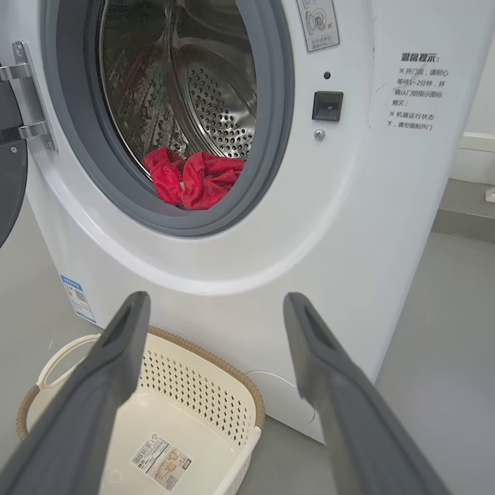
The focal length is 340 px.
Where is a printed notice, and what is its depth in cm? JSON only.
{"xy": [326, 40], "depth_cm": 24.9}
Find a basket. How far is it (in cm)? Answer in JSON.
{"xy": [189, 420], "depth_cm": 56.8}
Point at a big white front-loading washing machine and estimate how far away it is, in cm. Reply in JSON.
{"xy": [317, 88], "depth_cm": 27.0}
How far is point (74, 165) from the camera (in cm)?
50.5
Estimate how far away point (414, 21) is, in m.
0.202
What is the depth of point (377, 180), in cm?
26.2
